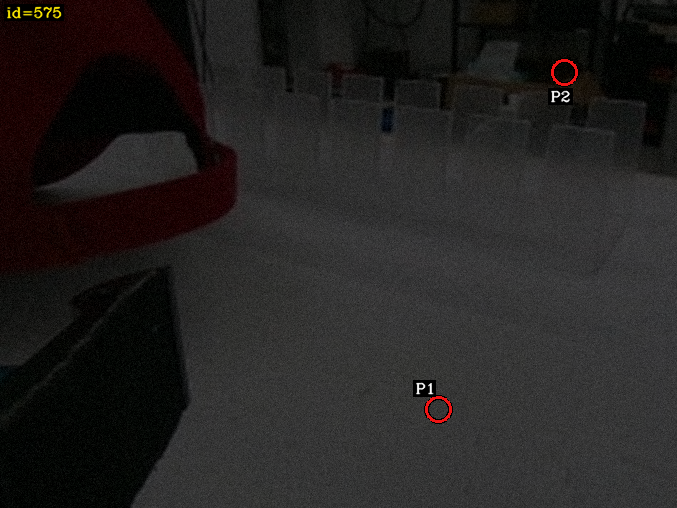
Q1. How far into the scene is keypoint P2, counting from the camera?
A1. around 268.4 cm

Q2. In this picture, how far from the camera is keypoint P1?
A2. around 20.0 cm

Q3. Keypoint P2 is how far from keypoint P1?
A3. around 280.1 cm

